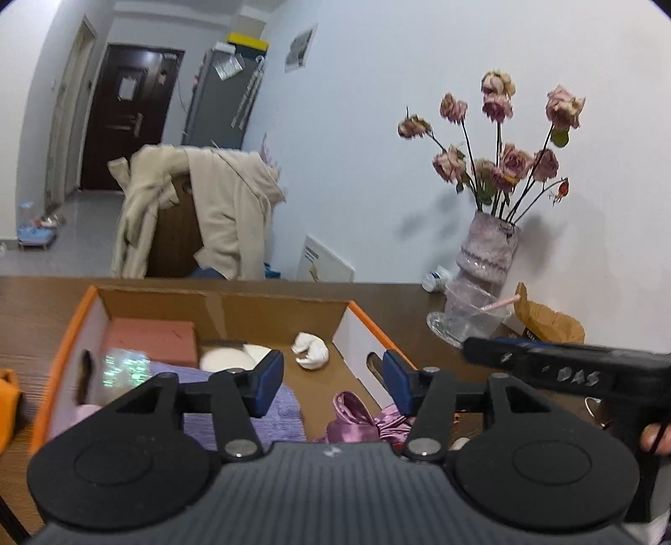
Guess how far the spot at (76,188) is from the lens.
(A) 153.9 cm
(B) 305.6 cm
(B) 305.6 cm

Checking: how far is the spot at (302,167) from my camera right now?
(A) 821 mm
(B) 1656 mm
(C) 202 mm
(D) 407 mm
(B) 1656 mm

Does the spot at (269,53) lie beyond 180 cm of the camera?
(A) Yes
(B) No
(A) Yes

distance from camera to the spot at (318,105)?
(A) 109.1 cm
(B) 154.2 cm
(B) 154.2 cm

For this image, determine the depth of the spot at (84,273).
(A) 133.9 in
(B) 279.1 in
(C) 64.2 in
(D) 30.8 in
(C) 64.2 in

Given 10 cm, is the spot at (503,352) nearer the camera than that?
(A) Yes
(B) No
(B) No

